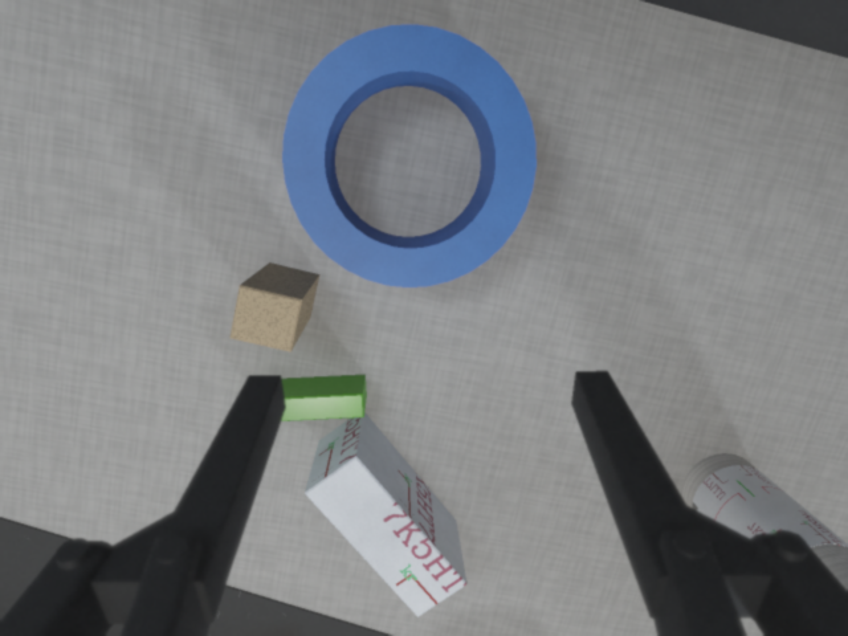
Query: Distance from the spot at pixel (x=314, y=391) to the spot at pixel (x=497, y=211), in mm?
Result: 133 millimetres.
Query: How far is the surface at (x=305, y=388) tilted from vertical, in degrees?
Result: 0 deg.
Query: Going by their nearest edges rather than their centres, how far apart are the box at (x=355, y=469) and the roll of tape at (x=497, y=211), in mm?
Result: 83 millimetres.
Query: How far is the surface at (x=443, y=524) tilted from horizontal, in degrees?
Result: 90 deg.
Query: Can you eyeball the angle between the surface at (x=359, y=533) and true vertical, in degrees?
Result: 90 deg.
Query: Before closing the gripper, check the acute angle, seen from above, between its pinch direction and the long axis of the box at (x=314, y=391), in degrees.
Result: 1 deg.
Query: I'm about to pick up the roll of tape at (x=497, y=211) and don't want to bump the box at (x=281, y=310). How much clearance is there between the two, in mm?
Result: 19 millimetres.
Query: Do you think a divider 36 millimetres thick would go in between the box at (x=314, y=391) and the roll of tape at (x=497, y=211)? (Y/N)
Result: Y.
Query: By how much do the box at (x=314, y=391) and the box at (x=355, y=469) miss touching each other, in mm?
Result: 8 millimetres.
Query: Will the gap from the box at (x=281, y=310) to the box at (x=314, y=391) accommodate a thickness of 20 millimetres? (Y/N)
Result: Y.
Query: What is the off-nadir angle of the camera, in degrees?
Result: 15 deg.
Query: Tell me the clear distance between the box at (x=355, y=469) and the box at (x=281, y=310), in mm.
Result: 61 millimetres.
